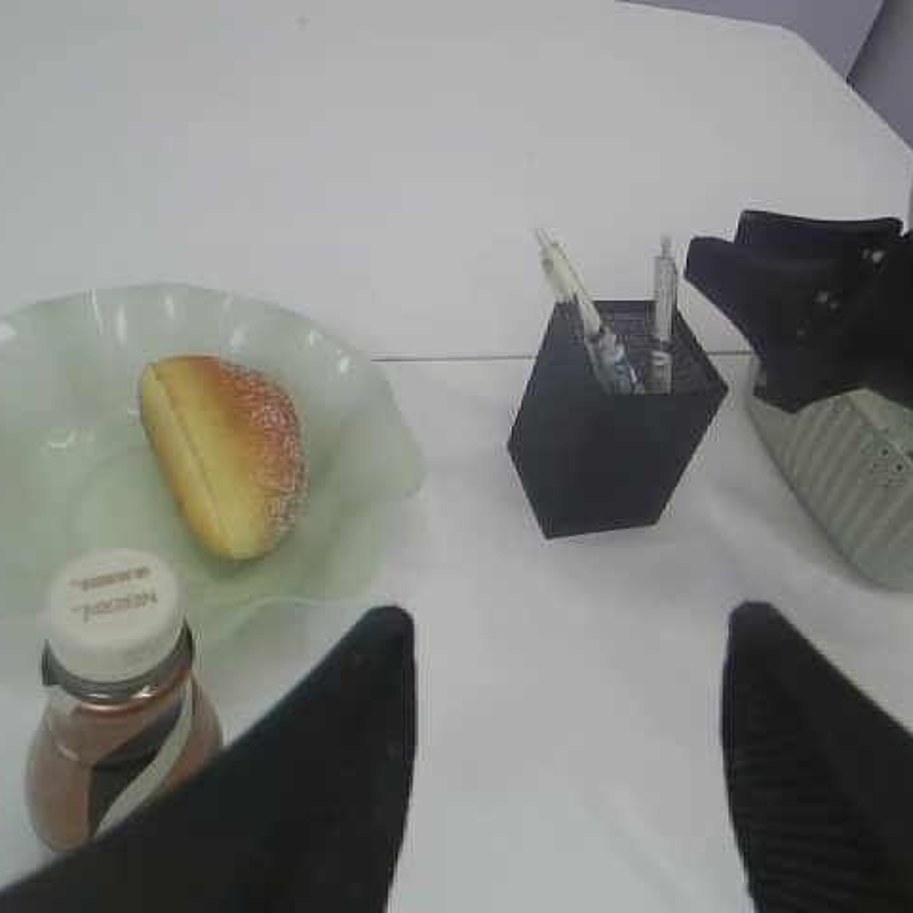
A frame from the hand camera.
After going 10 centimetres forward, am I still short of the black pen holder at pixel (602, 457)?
yes
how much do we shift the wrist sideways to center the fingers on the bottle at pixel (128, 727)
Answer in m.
left 0.118 metres
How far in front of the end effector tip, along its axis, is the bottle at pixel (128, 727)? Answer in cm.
10.5 centimetres
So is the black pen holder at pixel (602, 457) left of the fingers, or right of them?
right
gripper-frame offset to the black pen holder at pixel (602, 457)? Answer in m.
right 0.019 metres, then down 0.110 metres, then forward 0.327 metres
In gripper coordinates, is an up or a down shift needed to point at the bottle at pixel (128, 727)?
down
